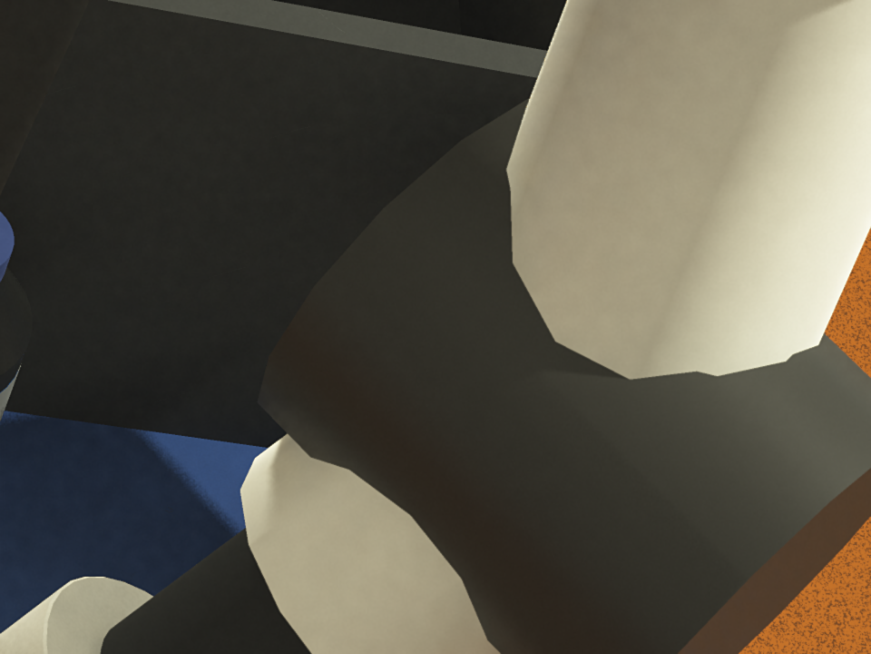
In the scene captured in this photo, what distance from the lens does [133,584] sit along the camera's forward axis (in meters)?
1.050

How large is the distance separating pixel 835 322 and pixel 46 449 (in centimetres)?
139.9

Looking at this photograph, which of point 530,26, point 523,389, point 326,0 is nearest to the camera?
point 523,389

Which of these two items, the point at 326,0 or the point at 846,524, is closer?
the point at 846,524

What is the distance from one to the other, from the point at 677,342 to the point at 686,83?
5.6 cm

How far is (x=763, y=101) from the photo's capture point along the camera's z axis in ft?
1.940

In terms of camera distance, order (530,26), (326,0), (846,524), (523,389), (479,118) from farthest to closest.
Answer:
(326,0) → (530,26) → (479,118) → (846,524) → (523,389)

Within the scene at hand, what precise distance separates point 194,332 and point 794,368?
44.4 cm

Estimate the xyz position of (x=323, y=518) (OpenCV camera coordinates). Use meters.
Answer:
(-0.024, 0.041, 0.654)

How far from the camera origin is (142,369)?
3.474ft

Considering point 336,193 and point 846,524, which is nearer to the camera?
point 846,524

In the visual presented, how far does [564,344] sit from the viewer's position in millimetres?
621

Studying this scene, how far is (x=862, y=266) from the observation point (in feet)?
8.000

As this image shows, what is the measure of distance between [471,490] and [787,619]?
160.8cm

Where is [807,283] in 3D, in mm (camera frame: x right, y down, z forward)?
(76, -9, 619)

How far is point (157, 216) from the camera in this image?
3.247 ft

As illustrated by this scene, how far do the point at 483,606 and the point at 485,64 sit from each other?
1.079ft

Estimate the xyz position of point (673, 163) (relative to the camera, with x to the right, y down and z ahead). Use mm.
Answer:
(47, -32, 600)

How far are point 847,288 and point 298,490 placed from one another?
1.796 metres

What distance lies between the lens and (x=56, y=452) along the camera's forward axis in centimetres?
107.2

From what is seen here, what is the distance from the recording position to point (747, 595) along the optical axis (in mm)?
624

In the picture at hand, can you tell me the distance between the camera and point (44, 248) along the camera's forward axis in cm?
100.1

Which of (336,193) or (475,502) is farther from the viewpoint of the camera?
(336,193)
